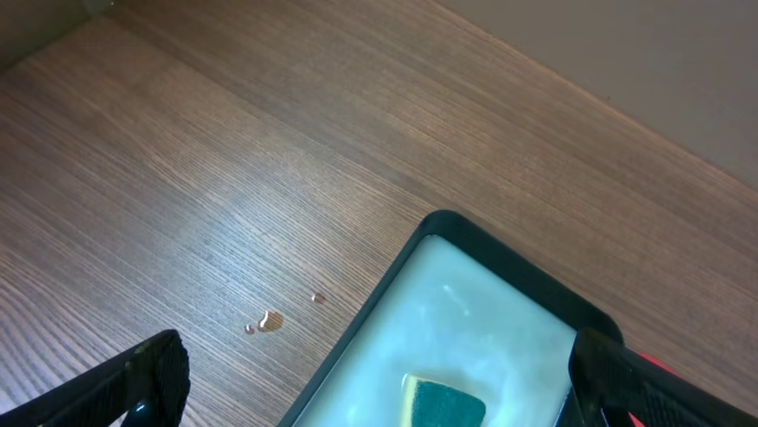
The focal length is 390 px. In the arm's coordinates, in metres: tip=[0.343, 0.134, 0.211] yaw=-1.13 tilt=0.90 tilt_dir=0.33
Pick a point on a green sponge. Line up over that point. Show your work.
Green sponge: at (438, 407)
Where the gripper would land: (338, 379)
Gap right in the image ≈ 0.070 m
Gap up in the image ≈ -0.019 m
Image right, in the arm's axes = (cos(yaw), sin(yaw)) = (cos(-1.13), sin(-1.13)) = (0.427, -0.904)
Image up, in the arm's axes = (-sin(yaw), cos(yaw)) = (0.904, 0.427)
Move = gap right × image right + gap up × image up = 0.070 × (0.427, -0.904) + (-0.019) × (0.904, 0.427) = (0.013, -0.071) m
New position = tip + move = (0.343, 0.134) + (0.013, -0.071) = (0.356, 0.063) m
Length of the move = √(0.013² + (-0.071)²) = 0.072 m
Lined up before moving (within 0.02 m)? 0.072 ≥ 0.02, so no
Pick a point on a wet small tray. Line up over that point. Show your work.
Wet small tray: at (469, 320)
Where the gripper would land: (338, 379)
Gap right in the image ≈ 0.108 m
Gap up in the image ≈ 0.048 m
Image right, in the arm's axes = (cos(yaw), sin(yaw)) = (cos(-1.13), sin(-1.13)) = (0.427, -0.904)
Image up, in the arm's axes = (-sin(yaw), cos(yaw)) = (0.904, 0.427)
Move = gap right × image right + gap up × image up = 0.108 × (0.427, -0.904) + 0.048 × (0.904, 0.427) = (0.090, -0.077) m
New position = tip + move = (0.343, 0.134) + (0.090, -0.077) = (0.433, 0.057) m
Length of the move = √(0.090² + (-0.077)²) = 0.118 m
Lined up before moving (within 0.02 m)? 0.118 ≥ 0.02, so no
